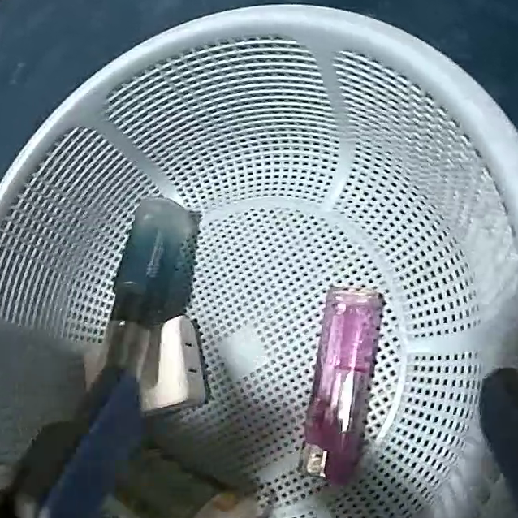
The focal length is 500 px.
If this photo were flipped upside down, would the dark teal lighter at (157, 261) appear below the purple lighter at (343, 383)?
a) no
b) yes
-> b
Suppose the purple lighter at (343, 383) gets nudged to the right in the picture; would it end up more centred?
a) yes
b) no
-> b
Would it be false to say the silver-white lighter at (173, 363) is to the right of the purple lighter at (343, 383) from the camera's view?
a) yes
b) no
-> a
